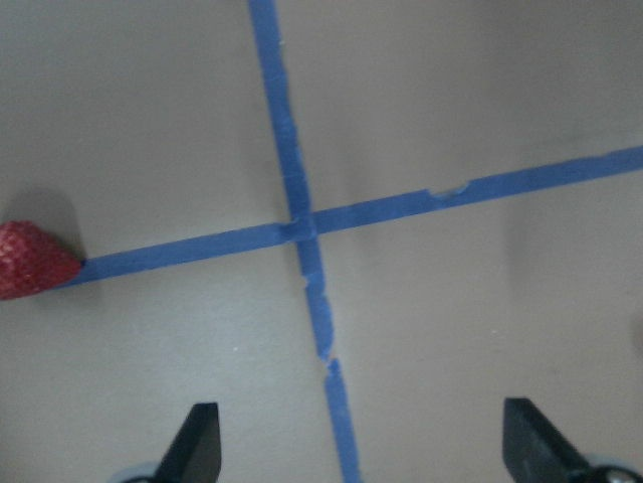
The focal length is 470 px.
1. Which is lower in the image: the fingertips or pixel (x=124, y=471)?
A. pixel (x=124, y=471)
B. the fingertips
A
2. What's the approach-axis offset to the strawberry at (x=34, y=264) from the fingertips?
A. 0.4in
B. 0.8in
B
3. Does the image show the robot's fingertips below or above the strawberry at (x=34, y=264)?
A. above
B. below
B
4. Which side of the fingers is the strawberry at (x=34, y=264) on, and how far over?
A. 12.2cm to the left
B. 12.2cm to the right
A
